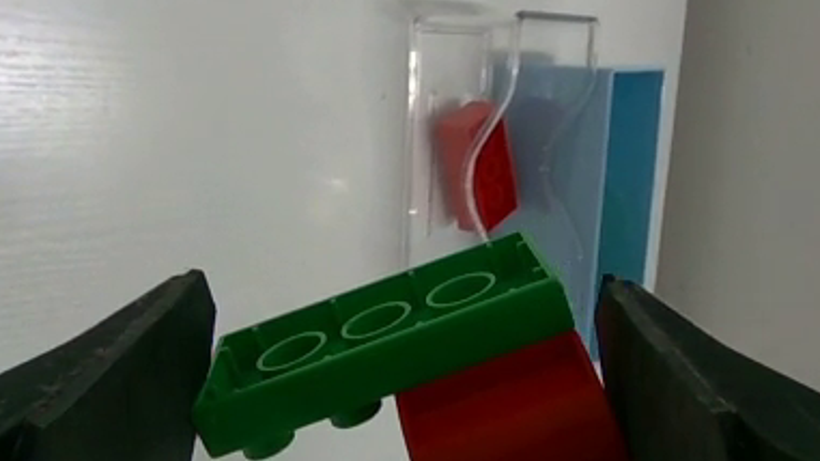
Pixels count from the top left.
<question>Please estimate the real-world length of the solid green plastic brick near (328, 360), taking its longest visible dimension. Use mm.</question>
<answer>around 61 mm</answer>
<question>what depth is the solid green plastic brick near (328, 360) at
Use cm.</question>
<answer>Maybe 13.3 cm.</answer>
